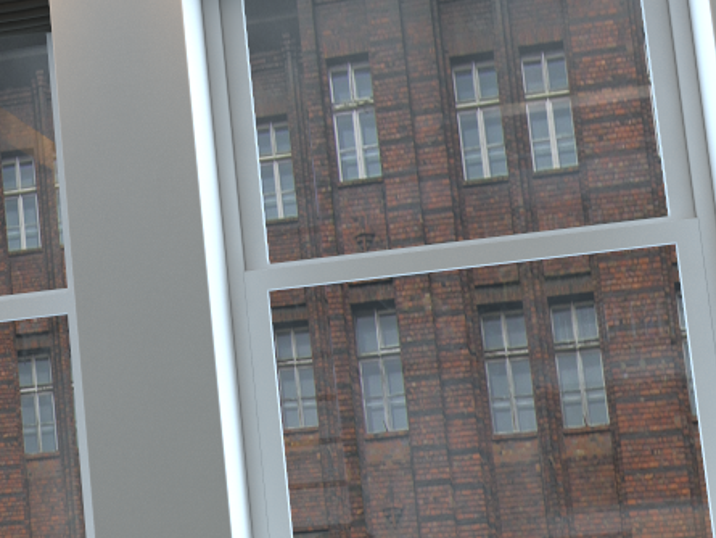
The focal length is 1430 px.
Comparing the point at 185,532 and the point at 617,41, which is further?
the point at 617,41

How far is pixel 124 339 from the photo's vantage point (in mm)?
4045

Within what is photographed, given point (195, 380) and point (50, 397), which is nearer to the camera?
point (195, 380)

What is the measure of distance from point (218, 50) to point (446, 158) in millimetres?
786

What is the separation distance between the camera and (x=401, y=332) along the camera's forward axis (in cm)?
431

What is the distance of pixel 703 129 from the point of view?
14.1ft

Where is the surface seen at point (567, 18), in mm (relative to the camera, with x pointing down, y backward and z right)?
(-752, -4409, 623)

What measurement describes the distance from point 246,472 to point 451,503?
0.62 m

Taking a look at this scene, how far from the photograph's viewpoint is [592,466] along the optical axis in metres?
4.22

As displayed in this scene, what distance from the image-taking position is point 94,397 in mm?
4035

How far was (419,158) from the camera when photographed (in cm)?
441

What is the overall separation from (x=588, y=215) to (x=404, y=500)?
3.30ft

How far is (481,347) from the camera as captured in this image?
428cm

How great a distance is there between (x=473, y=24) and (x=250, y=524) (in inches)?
65.4

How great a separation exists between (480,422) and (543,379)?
0.73 ft

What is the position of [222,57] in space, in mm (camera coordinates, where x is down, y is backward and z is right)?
(-660, -4455, -422)

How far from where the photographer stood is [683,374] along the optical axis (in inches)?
166

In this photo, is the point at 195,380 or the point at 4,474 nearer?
the point at 195,380

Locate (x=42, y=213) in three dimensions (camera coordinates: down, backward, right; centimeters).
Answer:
(-18, -450, -101)

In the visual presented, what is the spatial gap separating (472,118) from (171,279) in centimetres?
106

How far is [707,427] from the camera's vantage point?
4192mm
